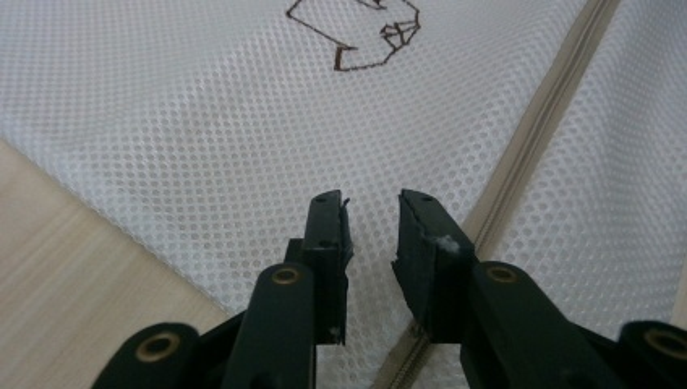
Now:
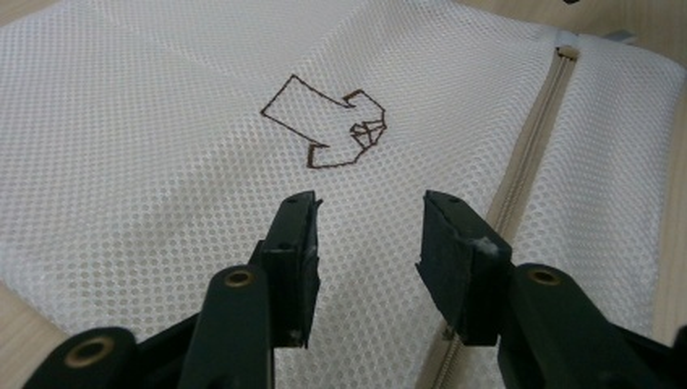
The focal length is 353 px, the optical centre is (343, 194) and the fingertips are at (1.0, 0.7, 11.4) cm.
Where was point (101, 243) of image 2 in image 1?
[131, 138]
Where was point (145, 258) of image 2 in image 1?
[173, 154]
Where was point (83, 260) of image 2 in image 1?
[114, 151]
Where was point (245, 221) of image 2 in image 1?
[271, 123]
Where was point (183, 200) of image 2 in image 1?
[209, 99]
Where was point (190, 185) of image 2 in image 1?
[216, 85]
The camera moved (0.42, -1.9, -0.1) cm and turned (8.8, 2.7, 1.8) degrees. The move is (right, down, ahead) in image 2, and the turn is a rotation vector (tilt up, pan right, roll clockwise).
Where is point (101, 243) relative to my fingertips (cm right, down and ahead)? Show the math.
Match in image 1: (131, 138)
Lens distortion: small
With the camera's turn undone = (131, 138) rotated by (-8.8, -2.7, -1.8) degrees = (109, 199)
Parallax in y = 199 - 243 = -44 px
Pixels from centre = 199 - 194 = 5 px
Depth = (focal length * move down - pixels from centre * move ahead) / parallax = (353 * (-1.9) - 5 * (-0.1)) / (-44) = (-670.7 - (-0.5)) / (-44) = -670.2 / (-44) = 15.2 cm
Right of the camera ~ -10.6 cm
Down from the camera ~ 2.1 cm
From the fingertips = (right, down, depth) - fingertips = (-10.6, 2.1, 15.2) - (1.0, 0.7, 11.4) = (-11.6, 1.4, 3.8) cm
Is that point where the fingertips would close? no
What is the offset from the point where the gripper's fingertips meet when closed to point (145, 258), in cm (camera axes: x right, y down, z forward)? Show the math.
Match in image 1: (173, 154)
Lens distortion: small
With the camera's turn undone = (173, 154) rotated by (-8.8, -2.7, -1.8) degrees = (152, 214)
Parallax in y = 214 - 258 = -44 px
Pixels from centre = 214 - 194 = 20 px
Depth = (focal length * move down - pixels from centre * move ahead) / parallax = (353 * (-1.9) - 20 * (-0.1)) / (-44) = (-670.7 - (-2)) / (-44) = -668.7 / (-44) = 15.2 cm
Right of the camera = (x - centre x) * depth / focal length = (145 - 343) * 15.2 / 353 = -8.5 cm
Down from the camera = (y - centre y) * depth / focal length = (258 - 194) * 15.2 / 353 = 2.8 cm
From the fingertips = (right, down, depth) - fingertips = (-8.5, 2.8, 15.2) - (1.0, 0.7, 11.4) = (-9.5, 2.1, 3.8) cm
Is that point where the fingertips would close? no
